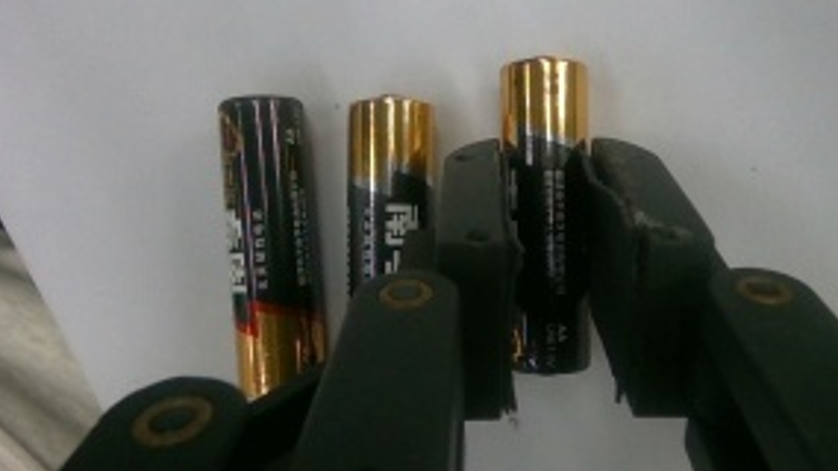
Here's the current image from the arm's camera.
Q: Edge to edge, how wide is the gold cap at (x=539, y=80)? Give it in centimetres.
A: 1.2
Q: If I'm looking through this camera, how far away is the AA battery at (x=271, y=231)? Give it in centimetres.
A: 10.5
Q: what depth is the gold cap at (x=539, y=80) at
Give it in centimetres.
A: 9.2
